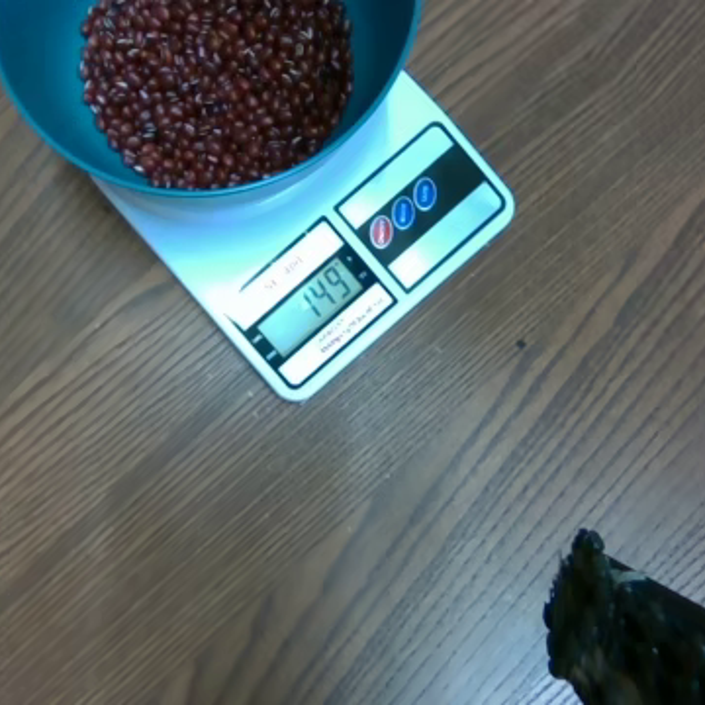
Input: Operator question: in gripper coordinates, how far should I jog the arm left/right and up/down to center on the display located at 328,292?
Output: Go 3.2 cm right and 3.9 cm down.
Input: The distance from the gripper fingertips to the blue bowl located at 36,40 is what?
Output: The gap is 25.8 cm.
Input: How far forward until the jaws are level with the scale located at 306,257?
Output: The scale located at 306,257: 23.1 cm.
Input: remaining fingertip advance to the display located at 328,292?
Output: The display located at 328,292: 22.5 cm.
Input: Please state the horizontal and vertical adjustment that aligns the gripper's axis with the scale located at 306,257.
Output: It's 2.2 cm right and 2.3 cm down in the gripper's frame.
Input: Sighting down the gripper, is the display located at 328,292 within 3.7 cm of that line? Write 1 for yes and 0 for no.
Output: 0
